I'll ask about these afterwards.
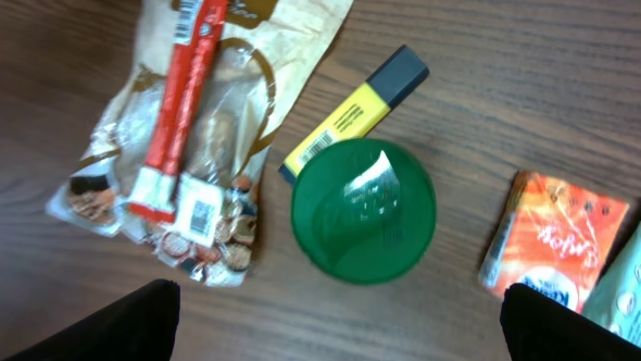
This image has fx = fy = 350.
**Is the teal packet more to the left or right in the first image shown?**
right

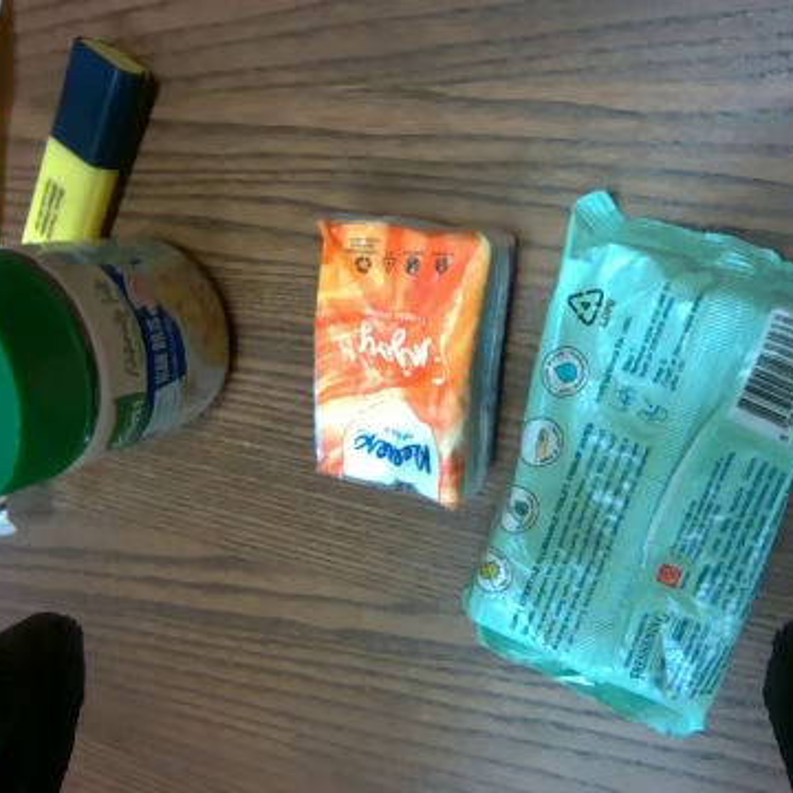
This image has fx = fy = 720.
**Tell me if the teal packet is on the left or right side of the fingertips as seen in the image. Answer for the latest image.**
right

